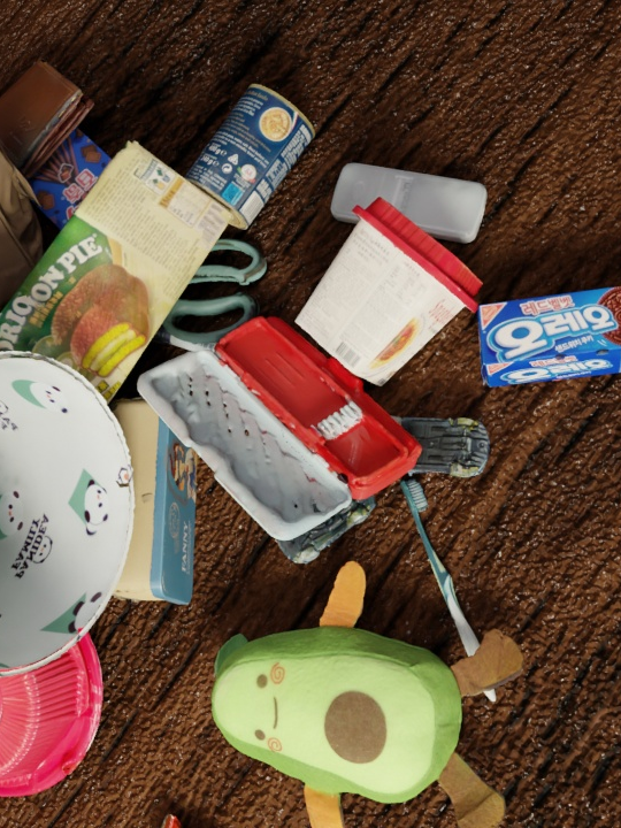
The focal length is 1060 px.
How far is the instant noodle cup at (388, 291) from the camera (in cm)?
88.6
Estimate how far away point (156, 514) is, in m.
0.868
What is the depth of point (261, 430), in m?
0.844
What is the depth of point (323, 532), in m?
0.867
